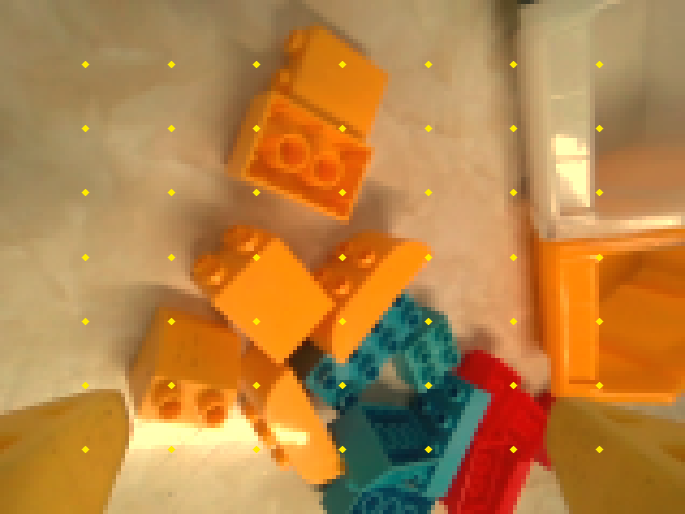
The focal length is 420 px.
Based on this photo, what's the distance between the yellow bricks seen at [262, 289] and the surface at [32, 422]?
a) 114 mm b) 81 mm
b
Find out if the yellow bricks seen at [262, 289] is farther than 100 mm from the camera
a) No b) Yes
b
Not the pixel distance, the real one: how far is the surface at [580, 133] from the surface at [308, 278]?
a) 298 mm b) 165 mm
b
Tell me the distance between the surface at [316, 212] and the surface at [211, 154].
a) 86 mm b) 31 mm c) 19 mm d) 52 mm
d
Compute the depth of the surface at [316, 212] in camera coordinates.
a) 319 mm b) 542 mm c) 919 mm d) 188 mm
d
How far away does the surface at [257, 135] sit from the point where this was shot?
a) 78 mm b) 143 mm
b
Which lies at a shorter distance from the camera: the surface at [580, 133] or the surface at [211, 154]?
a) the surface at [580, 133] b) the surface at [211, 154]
b
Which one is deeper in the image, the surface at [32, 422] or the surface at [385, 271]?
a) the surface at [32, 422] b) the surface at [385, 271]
b
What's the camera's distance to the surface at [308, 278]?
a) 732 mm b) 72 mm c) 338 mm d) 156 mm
d
